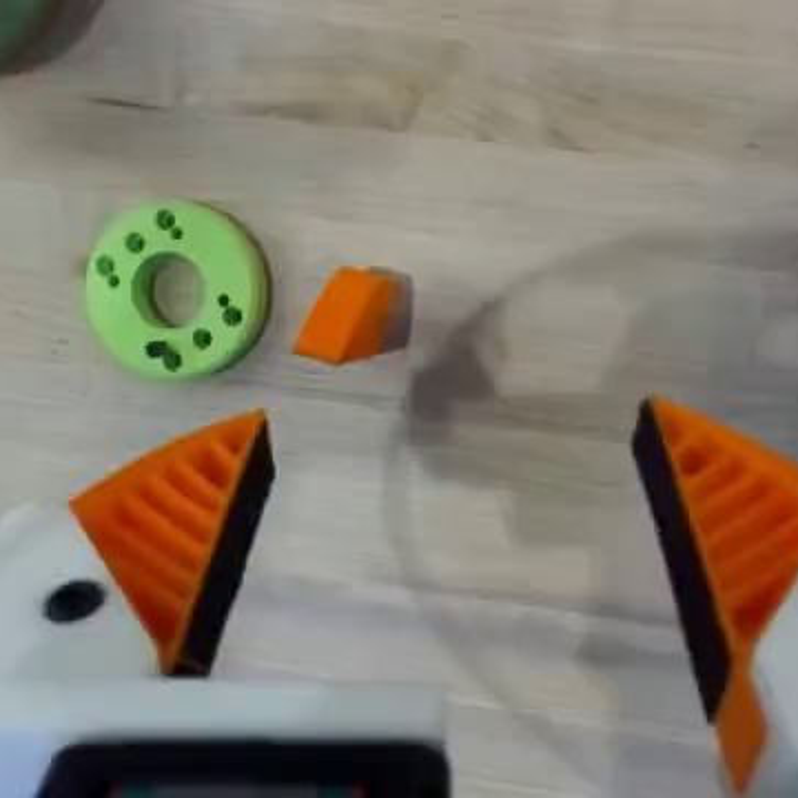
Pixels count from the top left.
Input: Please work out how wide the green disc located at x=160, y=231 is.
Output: Roughly 91 mm.
